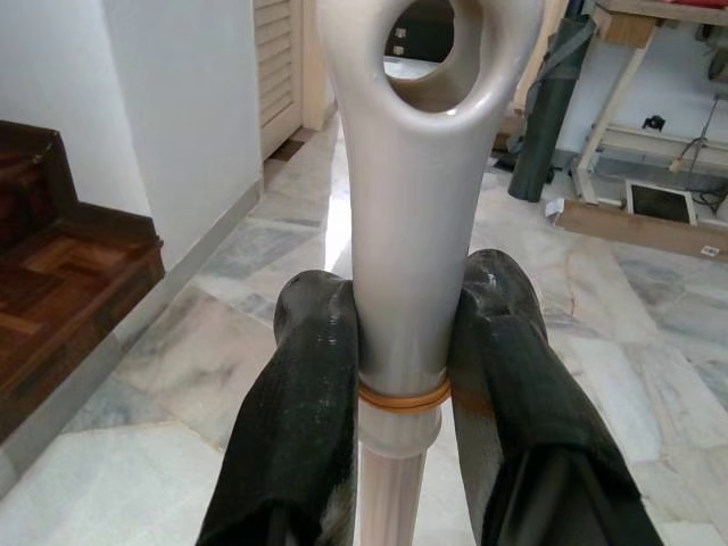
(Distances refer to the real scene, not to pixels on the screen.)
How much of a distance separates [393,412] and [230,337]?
103.0 cm

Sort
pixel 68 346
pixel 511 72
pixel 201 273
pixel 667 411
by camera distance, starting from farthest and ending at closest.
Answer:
1. pixel 201 273
2. pixel 667 411
3. pixel 68 346
4. pixel 511 72

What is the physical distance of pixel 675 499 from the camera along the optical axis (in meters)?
0.872

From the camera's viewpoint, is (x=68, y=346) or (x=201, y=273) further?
(x=201, y=273)

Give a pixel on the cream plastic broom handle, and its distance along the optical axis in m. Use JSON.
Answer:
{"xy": [404, 226], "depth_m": 0.072}

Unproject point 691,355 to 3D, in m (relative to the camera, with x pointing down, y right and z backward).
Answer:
(0.212, 0.829, -1.178)

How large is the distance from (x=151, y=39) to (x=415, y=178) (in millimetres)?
1010

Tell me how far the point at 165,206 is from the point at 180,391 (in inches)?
15.98

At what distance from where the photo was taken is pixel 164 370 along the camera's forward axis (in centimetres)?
98.2

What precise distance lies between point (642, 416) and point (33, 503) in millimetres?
1181

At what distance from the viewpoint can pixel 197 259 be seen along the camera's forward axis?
1.220 m

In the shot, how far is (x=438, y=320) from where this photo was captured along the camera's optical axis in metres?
0.084

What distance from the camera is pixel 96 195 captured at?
98.4 cm

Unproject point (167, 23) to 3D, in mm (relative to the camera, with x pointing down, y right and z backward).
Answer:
(-494, -395, -913)

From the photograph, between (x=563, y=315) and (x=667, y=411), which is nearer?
(x=667, y=411)

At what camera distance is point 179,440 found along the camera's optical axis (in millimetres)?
866

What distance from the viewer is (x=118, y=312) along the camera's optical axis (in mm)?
947

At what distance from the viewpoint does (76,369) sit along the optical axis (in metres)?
0.863
